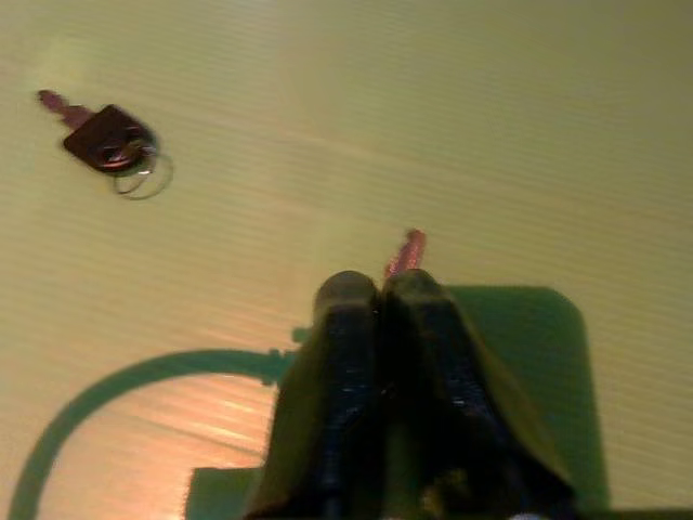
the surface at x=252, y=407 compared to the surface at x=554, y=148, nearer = surface at x=252, y=407
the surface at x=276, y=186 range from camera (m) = 0.13
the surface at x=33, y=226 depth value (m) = 0.12
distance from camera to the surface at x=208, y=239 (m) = 0.12
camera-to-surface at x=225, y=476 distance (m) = 0.10
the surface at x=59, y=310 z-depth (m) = 0.11
